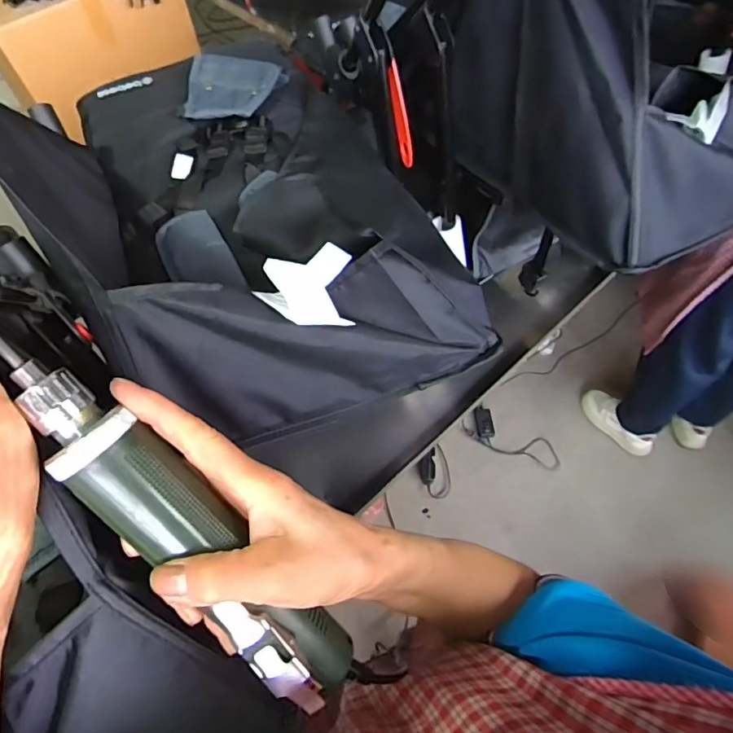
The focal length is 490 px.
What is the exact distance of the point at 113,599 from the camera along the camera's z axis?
0.867 ft

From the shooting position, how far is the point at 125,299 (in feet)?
1.20

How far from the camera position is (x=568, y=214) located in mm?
526

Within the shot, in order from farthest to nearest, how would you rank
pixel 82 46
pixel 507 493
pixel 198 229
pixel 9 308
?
pixel 82 46 → pixel 507 493 → pixel 198 229 → pixel 9 308

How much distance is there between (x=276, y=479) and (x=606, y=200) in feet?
1.40

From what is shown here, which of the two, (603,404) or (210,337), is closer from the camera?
(210,337)

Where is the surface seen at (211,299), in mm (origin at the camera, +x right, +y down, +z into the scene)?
(-121, -53, 387)

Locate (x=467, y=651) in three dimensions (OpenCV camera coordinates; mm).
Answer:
(70, 197, 342)

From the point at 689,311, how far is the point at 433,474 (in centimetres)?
83.8

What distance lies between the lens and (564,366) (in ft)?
6.25

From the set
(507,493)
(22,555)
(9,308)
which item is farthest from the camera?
(507,493)

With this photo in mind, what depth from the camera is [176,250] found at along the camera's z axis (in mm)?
583

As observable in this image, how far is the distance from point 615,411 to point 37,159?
1.67 m

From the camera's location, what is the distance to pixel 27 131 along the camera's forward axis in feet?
1.55

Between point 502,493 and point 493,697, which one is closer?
point 493,697

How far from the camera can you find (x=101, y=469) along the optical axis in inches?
8.41

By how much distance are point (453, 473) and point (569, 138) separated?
1.24 meters

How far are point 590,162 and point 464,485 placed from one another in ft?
4.02

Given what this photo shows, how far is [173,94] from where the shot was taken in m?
0.79

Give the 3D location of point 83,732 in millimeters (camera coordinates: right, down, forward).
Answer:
(-157, 203, 274)

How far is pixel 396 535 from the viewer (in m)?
0.29

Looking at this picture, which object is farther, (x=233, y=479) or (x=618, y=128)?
(x=618, y=128)

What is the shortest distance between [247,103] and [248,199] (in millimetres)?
191
